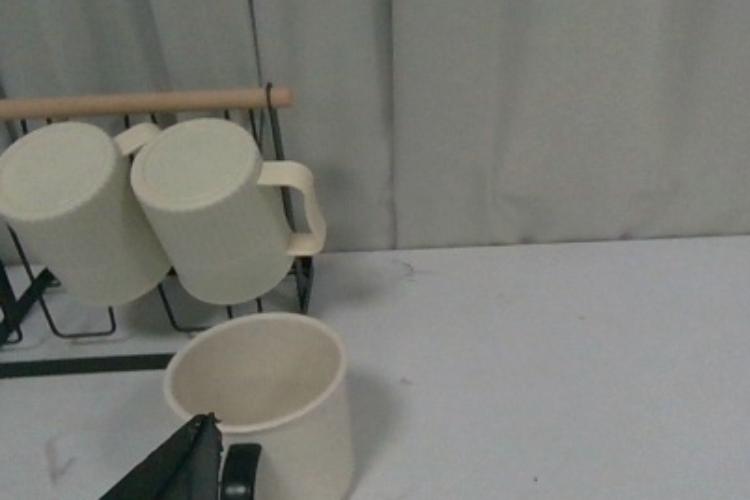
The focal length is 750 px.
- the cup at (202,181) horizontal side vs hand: left
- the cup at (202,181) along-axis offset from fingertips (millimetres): 313
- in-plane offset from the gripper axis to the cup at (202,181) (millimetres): left 142, down 109
